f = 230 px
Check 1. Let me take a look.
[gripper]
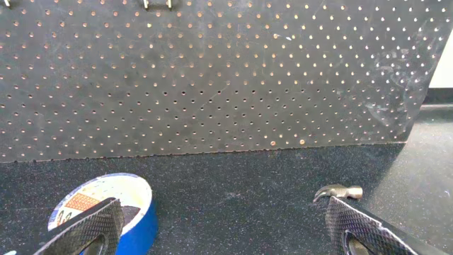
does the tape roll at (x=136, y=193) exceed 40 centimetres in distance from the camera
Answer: No.
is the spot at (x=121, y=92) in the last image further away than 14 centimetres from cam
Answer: Yes.
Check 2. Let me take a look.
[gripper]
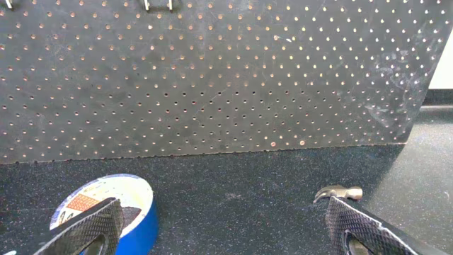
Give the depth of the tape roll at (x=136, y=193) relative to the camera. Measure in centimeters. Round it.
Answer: 27
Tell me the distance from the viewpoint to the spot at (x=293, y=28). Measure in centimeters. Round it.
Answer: 31
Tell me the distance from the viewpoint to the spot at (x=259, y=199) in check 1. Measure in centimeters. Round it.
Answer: 30
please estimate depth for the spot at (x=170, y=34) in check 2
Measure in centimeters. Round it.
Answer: 30
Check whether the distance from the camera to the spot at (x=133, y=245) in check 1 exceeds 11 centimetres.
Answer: Yes.
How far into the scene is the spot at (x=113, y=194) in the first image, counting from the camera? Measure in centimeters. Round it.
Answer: 27
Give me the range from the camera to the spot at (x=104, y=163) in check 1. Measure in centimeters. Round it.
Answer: 36
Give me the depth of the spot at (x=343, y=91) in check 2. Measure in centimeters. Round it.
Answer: 36
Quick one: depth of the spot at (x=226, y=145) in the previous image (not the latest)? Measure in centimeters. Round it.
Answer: 39
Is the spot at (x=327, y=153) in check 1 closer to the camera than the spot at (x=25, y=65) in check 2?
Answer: No.
